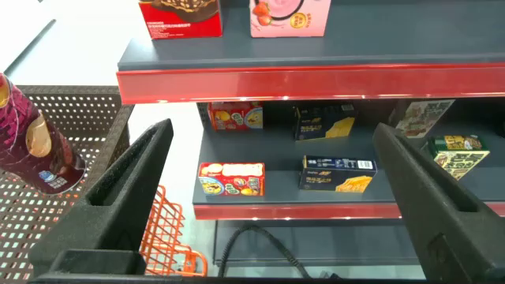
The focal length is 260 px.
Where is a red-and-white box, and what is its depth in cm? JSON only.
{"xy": [179, 19], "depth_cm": 32.5}
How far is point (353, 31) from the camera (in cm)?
32.6
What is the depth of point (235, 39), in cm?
33.1
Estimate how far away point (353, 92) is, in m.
0.31
